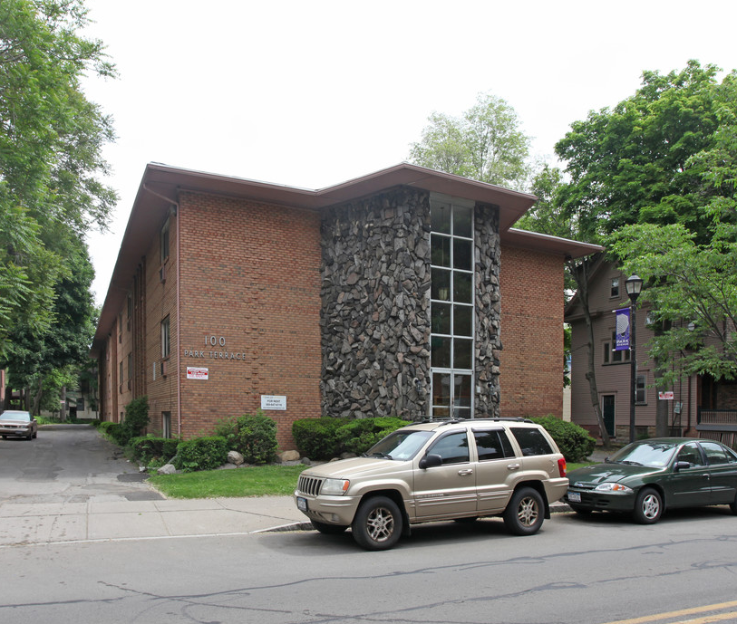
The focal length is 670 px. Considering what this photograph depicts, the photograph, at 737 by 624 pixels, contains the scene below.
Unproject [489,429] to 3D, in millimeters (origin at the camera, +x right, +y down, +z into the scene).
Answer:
(1859, 1804, 10307)

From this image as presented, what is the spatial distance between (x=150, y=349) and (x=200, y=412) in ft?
22.7

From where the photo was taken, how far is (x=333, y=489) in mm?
8917

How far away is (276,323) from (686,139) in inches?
678

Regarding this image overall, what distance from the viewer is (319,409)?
64.3 feet

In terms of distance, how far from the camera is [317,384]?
773 inches

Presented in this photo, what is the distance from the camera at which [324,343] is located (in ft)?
65.0

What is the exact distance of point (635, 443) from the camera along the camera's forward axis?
43.9ft

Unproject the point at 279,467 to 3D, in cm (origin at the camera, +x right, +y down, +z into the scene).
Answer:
(-222, 390, 1682)

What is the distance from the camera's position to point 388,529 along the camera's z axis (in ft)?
29.5

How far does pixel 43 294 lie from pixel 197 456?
571 inches

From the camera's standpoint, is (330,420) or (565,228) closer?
(330,420)

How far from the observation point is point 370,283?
746 inches

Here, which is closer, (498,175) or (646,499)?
(646,499)

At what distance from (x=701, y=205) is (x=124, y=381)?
27.2 metres

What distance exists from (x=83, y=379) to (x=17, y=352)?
38.5m

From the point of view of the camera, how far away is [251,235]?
18857 millimetres

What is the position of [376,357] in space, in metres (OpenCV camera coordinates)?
(0.22, 1.25, 18.59)

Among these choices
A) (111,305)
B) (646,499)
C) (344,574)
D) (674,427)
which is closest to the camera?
(344,574)

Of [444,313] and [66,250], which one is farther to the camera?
[66,250]

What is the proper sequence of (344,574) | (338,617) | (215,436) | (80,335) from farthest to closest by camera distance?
(80,335), (215,436), (344,574), (338,617)

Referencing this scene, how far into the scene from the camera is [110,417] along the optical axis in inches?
1788

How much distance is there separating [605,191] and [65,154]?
24.2 m
